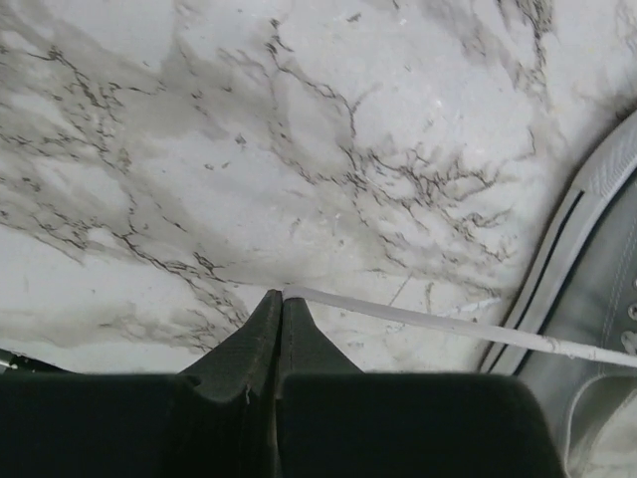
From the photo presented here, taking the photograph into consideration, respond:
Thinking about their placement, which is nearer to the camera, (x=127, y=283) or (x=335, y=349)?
(x=335, y=349)

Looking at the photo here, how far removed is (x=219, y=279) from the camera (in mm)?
239

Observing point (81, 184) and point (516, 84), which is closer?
point (81, 184)

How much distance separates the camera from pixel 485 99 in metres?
0.23

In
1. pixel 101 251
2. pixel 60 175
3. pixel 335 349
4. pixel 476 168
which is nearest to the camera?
pixel 335 349

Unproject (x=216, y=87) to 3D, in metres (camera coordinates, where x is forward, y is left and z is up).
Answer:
(0.194, 0.046, 0.069)

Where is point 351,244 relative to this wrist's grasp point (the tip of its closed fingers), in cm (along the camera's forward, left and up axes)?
(9.9, -3.1, 1.7)

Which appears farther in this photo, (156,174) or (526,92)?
(526,92)

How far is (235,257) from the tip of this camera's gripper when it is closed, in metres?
0.09

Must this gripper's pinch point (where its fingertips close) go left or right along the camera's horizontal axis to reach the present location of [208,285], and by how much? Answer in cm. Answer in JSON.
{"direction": "left", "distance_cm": 5.0}

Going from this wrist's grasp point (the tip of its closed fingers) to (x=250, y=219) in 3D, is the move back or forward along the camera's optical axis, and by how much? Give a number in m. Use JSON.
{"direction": "forward", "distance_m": 0.079}

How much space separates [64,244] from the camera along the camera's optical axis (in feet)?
0.69

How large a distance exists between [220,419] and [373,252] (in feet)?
0.69

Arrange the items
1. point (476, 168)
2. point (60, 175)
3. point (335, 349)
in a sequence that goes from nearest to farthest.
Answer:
1. point (335, 349)
2. point (60, 175)
3. point (476, 168)

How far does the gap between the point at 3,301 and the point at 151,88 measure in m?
0.14

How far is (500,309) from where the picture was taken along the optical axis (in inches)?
11.69

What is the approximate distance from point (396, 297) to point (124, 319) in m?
0.16

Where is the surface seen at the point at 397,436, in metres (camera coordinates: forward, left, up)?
(0.031, -0.006, -0.014)

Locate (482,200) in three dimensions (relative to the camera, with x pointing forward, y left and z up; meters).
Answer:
(0.253, -0.095, 0.022)

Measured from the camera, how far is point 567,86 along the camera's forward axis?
232 mm

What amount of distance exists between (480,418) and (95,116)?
204mm

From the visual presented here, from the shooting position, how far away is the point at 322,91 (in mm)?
205

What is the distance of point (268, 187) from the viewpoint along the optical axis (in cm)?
22.1

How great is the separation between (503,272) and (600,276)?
53 mm

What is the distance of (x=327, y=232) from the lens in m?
0.24

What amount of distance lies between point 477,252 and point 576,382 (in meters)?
0.10

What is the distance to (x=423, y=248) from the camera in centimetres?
26.0
